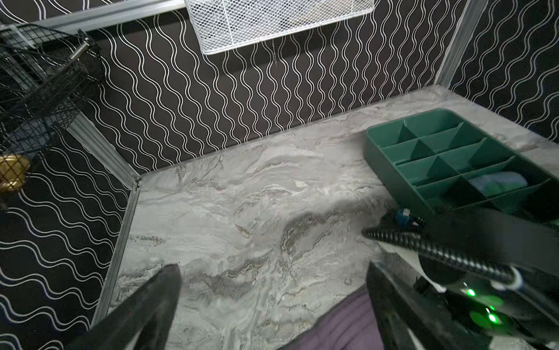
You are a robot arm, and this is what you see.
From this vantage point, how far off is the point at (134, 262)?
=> 17.7 inches
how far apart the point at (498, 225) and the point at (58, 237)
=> 26.4 inches
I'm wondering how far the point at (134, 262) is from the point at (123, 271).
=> 0.9 inches
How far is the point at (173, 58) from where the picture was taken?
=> 19.9 inches
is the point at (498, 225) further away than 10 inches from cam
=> no
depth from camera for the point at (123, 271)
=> 17.3 inches
